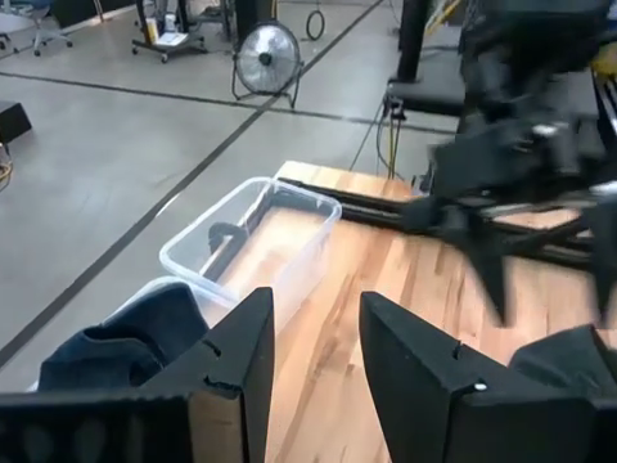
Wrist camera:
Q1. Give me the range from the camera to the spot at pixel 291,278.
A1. 598 mm

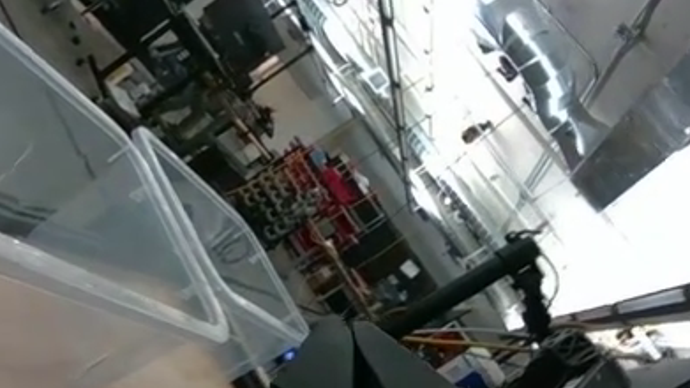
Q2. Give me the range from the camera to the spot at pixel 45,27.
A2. 3318 mm

